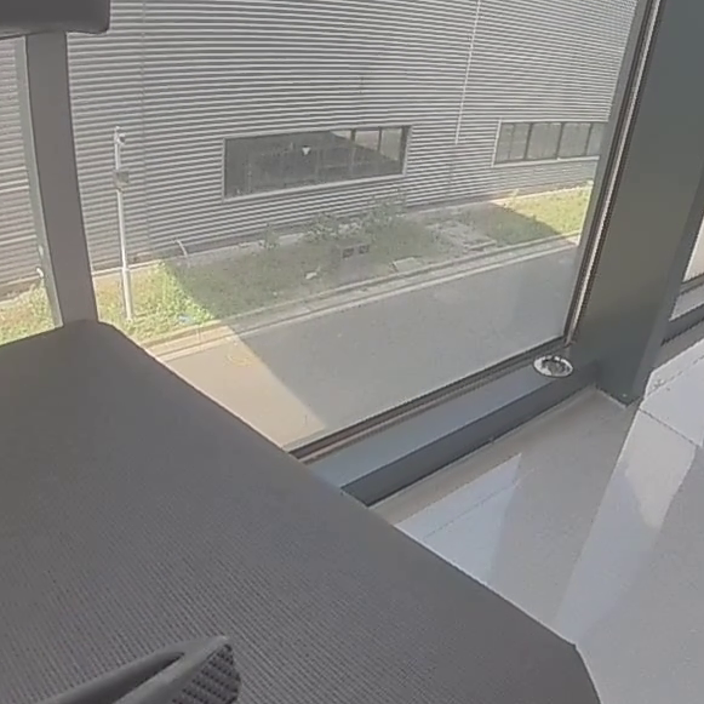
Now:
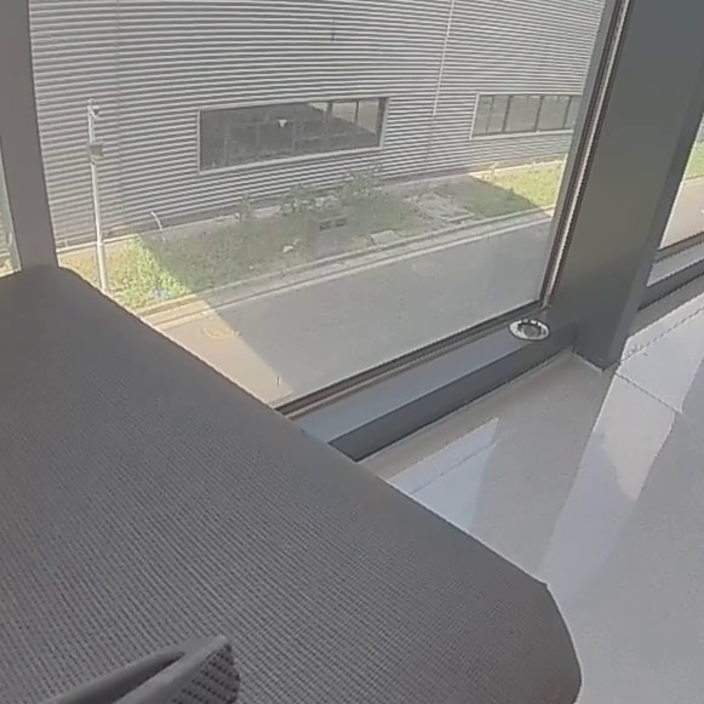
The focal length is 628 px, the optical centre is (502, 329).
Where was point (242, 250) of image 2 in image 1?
[266, 276]
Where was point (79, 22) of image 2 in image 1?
[105, 51]
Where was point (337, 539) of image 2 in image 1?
[364, 588]
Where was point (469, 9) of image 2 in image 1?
[492, 41]
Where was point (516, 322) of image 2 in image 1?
[540, 359]
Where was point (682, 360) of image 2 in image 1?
out of view
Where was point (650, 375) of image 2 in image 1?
[672, 409]
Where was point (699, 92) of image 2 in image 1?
out of view
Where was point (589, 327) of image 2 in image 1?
[613, 363]
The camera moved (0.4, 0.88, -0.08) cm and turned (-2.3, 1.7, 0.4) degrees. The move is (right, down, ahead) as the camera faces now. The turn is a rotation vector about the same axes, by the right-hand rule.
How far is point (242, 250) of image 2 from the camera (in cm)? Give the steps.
Match in image 1: (266, 276)
Lens distortion: too large to triangulate
Depth by eye ≈ 66.5 cm
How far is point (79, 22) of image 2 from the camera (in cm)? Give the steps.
Match in image 1: (105, 51)
Lens distortion: too large to triangulate
Depth by eye ≈ 42.3 cm
